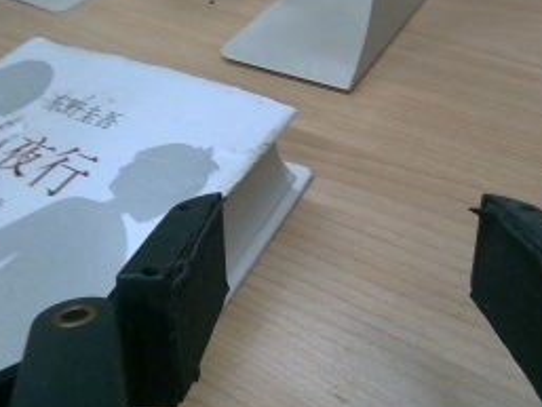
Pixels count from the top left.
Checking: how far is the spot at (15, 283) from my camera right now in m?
0.132 meters.
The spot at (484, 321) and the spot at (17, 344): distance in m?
0.128 meters.
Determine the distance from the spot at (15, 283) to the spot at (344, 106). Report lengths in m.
0.147 meters.
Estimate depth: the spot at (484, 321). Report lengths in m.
0.141 meters.
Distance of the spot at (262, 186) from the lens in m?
0.171 meters.
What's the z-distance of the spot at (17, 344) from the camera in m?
0.106 meters.
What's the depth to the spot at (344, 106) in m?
0.212 meters.
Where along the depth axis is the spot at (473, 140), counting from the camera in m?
0.184 meters.
